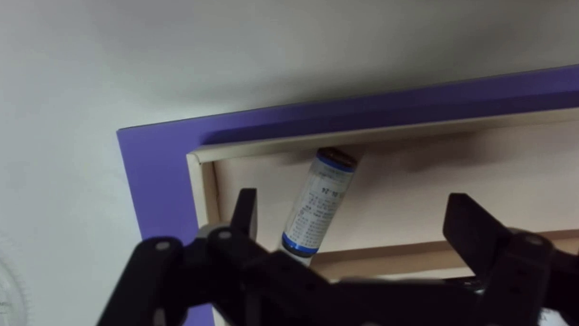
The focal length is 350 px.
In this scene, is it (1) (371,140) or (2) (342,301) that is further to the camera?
(1) (371,140)

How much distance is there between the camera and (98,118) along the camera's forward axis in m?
0.214

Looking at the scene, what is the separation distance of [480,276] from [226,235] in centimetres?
9.8

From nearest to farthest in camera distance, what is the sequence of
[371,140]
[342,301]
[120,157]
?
1. [342,301]
2. [371,140]
3. [120,157]

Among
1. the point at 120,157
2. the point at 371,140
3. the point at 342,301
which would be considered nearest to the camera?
the point at 342,301

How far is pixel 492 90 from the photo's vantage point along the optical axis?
21.1cm

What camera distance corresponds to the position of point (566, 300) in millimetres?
115

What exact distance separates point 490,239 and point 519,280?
0.041 m

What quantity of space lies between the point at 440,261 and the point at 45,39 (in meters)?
0.271

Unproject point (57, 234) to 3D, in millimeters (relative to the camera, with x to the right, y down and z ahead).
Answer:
(-154, 48, 231)

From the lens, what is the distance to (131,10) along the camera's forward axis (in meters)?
0.201

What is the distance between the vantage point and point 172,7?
0.659 ft

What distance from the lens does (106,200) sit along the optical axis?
0.227 m

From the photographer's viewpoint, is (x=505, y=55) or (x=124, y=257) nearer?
(x=505, y=55)

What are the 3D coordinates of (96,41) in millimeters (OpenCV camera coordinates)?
(-113, -71, 204)

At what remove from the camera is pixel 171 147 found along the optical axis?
0.219 metres

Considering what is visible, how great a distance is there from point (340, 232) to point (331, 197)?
0.130 ft

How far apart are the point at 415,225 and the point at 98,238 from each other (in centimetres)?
20.9

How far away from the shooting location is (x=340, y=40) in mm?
206

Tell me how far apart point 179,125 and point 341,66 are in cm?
10.5

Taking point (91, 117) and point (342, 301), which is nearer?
point (342, 301)

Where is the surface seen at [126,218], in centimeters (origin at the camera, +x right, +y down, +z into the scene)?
(-10.8, 3.7, 23.0)

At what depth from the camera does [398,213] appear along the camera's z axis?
22.5 cm
